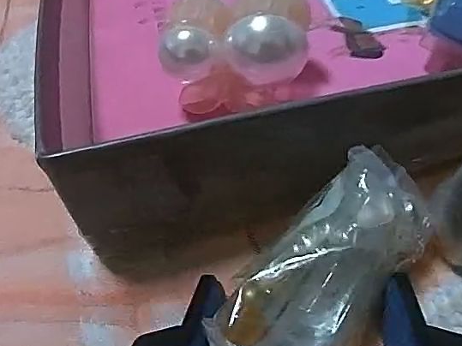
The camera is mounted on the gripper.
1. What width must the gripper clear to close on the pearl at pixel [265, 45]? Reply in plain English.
The width of the pearl at pixel [265, 45] is 23 mm.
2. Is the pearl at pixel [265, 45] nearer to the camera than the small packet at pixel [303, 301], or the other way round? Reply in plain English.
Of the small packet at pixel [303, 301] and the pearl at pixel [265, 45], the camera is closer to the small packet.
